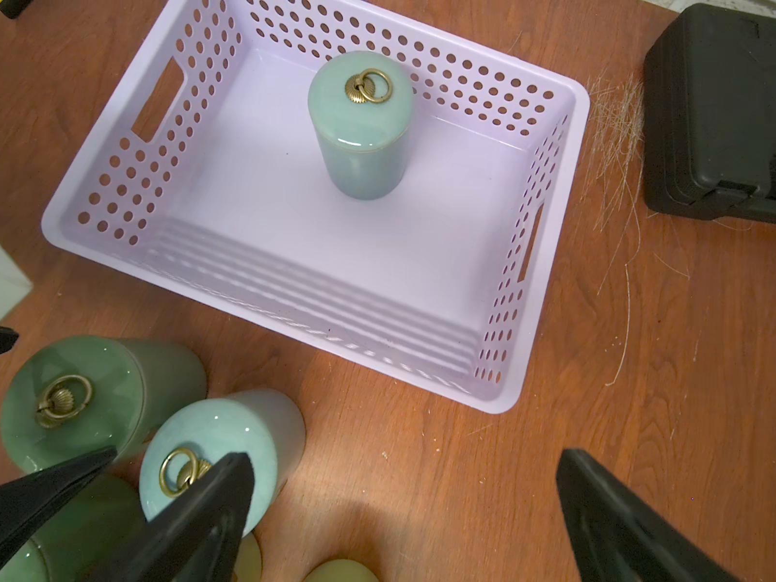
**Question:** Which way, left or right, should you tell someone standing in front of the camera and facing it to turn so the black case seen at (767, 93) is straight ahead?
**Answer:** left

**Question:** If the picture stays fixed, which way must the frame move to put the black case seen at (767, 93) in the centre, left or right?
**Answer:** right

